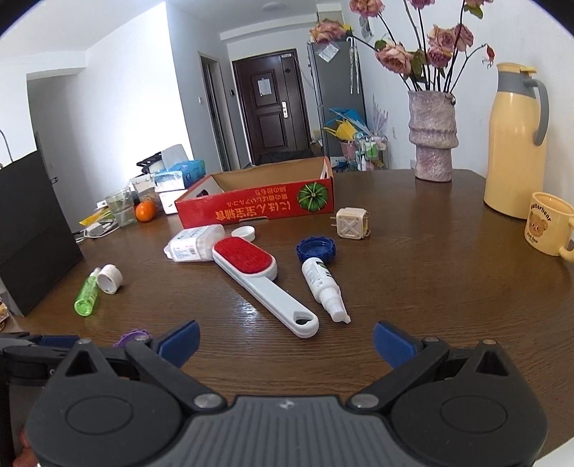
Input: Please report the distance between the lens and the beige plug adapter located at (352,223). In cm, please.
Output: 39.5 cm
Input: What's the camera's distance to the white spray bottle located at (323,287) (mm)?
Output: 282 mm
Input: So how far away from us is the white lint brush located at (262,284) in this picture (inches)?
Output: 12.3 in
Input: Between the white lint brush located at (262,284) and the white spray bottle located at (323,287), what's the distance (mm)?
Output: 74 mm
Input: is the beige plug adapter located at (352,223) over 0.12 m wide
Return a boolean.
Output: False
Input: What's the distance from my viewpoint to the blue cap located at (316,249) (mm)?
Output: 380 mm
